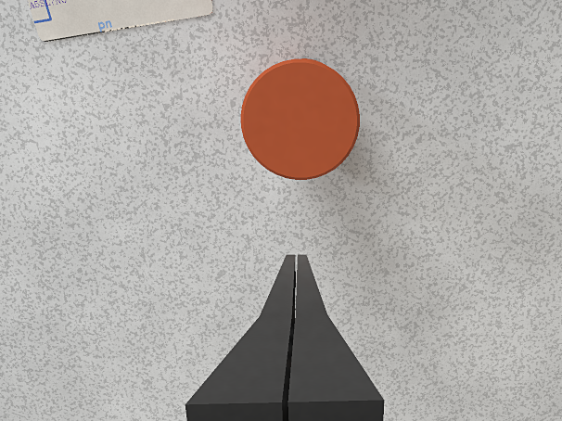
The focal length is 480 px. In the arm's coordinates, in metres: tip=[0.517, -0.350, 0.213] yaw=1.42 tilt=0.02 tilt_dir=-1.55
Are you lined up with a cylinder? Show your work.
Cylinder: at (300, 119)
Going straight down, the gripper lands at: (303, 171)
Gap right in the picture ≈ 0.001 m
Gap up in the picture ≈ 0.036 m
Picture right, in the arm's axes = (cos(yaw), sin(yaw)) = (cos(1.42), sin(1.42)) = (0.150, 0.989)
Picture up, in the arm's axes = (-sin(yaw), cos(yaw)) = (-0.989, 0.150)
Move = gap right × picture right + gap up × picture up = 0.001 × (0.150, 0.989) + 0.036 × (-0.989, 0.150) = (-0.035, 0.006) m
New position = tip + move = (0.517, -0.350) + (-0.035, 0.006) = (0.482, -0.344) m
Length of the move = √((-0.035)² + 0.006²) = 0.036 m
Lined up (within 0.02 m)? 0.036 ≥ 0.02, so no
